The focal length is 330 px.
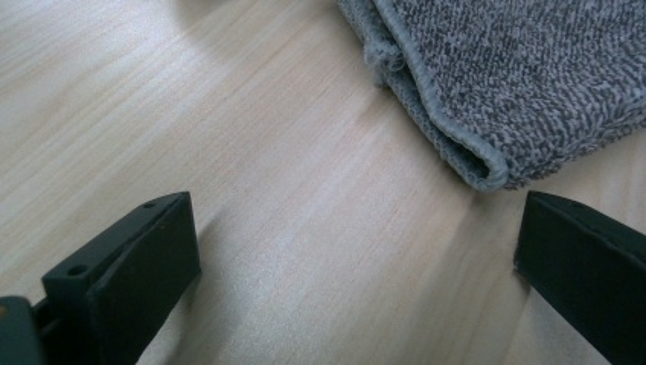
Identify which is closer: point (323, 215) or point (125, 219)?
point (125, 219)

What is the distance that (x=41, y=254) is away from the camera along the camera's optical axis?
102mm

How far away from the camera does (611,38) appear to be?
12.8 centimetres

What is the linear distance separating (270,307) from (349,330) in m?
0.024

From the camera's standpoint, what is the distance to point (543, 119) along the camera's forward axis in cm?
10.4

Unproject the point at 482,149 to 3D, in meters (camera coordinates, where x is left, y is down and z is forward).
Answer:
(-0.047, -0.010, 0.097)

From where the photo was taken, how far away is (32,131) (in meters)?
0.121

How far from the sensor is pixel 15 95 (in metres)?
0.129

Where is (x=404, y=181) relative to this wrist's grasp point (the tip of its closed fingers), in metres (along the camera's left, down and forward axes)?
(-0.019, -0.008, 0.003)

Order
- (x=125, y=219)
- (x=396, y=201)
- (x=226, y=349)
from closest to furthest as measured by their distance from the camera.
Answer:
1. (x=125, y=219)
2. (x=226, y=349)
3. (x=396, y=201)

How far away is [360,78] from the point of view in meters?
0.136

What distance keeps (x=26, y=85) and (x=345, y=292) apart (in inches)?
5.80

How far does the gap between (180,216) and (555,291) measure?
0.090 meters

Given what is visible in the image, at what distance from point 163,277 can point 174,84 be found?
0.090m

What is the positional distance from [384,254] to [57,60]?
154 mm

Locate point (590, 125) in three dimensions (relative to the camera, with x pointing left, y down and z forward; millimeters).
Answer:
(-84, -18, 103)

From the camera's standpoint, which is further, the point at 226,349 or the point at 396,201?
the point at 396,201

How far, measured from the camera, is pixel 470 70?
11.5 cm

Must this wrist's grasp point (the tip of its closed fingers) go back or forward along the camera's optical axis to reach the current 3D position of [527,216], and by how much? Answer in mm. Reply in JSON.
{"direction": "back", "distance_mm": 28}

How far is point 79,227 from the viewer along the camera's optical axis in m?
0.106

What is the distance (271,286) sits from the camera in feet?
0.327

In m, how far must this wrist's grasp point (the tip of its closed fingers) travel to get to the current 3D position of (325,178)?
0.013

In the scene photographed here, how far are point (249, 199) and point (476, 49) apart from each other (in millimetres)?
96

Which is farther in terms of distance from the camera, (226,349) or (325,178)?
(325,178)

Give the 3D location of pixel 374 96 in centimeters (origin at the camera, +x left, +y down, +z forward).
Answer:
(-2.0, -3.5, 13.2)

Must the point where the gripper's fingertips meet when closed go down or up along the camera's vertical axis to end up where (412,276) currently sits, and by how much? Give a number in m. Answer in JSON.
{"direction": "down", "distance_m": 0.022}

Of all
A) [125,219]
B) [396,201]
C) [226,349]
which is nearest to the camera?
[125,219]
